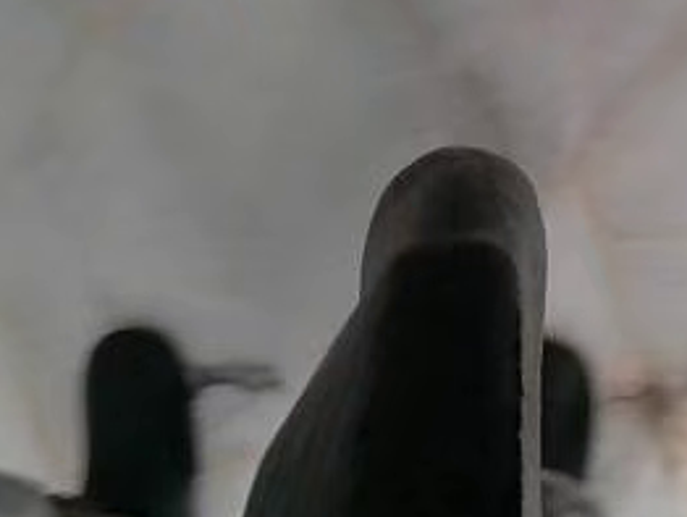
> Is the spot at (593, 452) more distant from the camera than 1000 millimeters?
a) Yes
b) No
b)
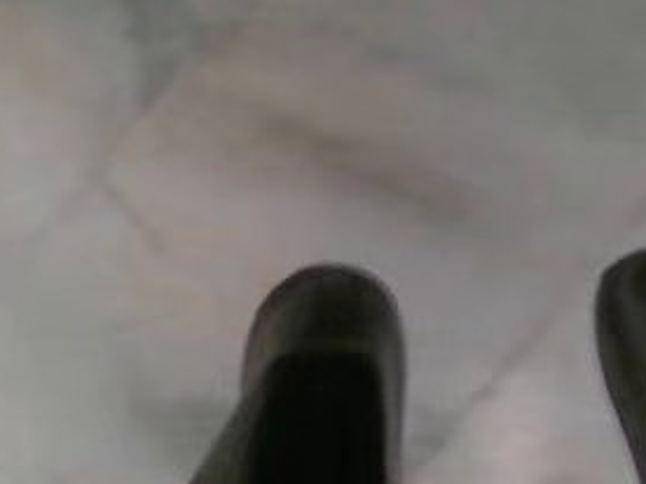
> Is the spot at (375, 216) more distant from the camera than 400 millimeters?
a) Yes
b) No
a)
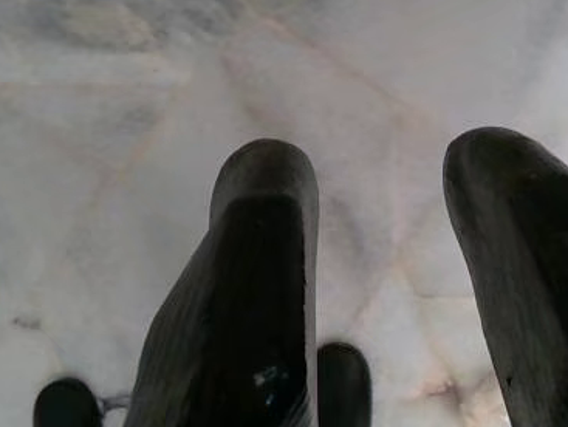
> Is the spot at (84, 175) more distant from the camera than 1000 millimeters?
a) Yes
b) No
b)
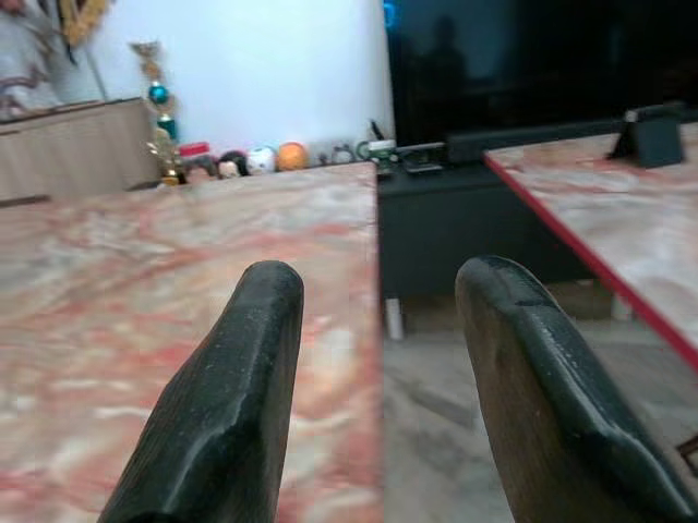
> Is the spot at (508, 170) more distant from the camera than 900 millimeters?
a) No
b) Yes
a)
